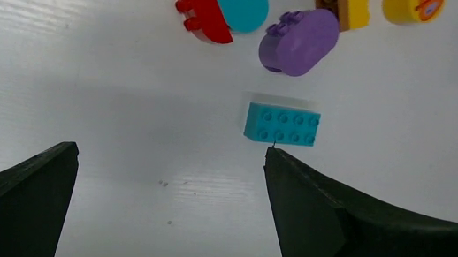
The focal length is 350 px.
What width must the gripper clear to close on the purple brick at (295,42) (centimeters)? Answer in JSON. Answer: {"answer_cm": 4.6}
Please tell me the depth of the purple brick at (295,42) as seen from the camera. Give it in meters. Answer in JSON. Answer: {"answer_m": 0.278}
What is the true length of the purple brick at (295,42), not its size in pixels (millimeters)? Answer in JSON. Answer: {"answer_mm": 66}
